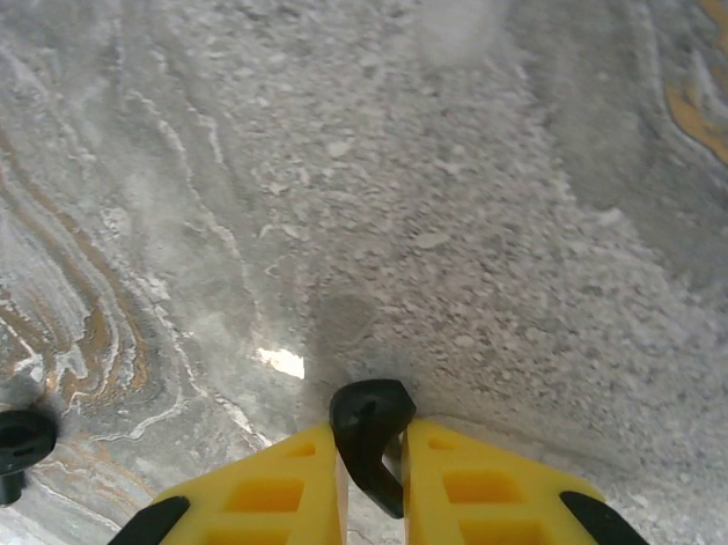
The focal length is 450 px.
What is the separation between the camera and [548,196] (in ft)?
0.245

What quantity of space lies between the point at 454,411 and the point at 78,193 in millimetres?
87

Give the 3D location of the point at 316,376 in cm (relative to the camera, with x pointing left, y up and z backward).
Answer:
(1.0, -2.2, -9.4)

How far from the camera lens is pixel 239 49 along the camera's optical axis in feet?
0.252

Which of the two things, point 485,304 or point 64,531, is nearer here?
point 485,304

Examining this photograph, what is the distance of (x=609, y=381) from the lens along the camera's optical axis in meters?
0.082

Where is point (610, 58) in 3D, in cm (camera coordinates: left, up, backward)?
(-3.7, 3.2, -6.7)

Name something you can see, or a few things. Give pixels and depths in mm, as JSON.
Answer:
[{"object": "grey marbled counter", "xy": [460, 170], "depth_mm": 76}]

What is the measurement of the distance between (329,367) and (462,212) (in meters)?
0.041

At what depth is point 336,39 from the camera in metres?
0.073

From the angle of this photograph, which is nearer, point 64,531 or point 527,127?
point 527,127

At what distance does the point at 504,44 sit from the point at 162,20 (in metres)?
0.058

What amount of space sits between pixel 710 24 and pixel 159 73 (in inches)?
3.45

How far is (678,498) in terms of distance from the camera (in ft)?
0.283

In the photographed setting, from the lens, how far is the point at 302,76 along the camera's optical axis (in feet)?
0.250

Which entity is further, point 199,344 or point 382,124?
point 199,344

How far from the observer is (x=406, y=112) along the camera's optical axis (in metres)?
0.075

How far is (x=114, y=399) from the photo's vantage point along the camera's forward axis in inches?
4.17
